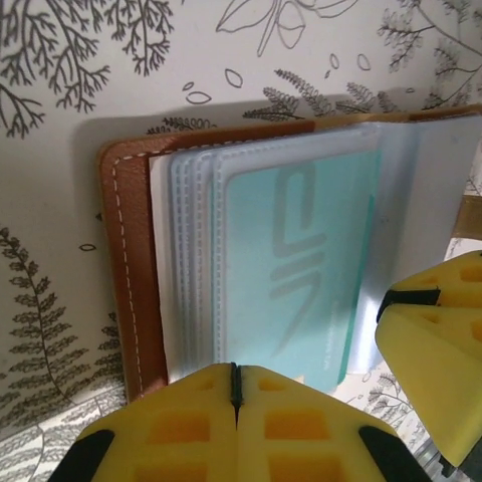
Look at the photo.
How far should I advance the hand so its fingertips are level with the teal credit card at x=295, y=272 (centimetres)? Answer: ~2.3 centimetres
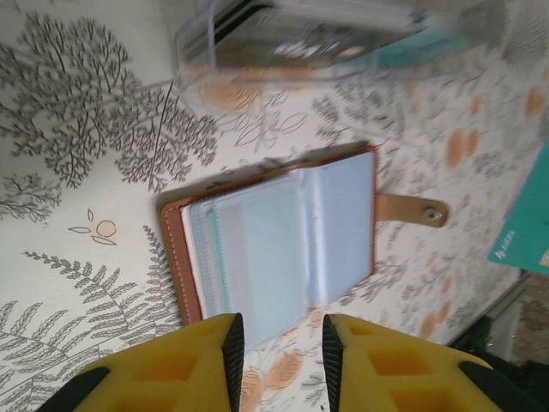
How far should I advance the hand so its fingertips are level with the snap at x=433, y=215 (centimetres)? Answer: ~14.2 centimetres
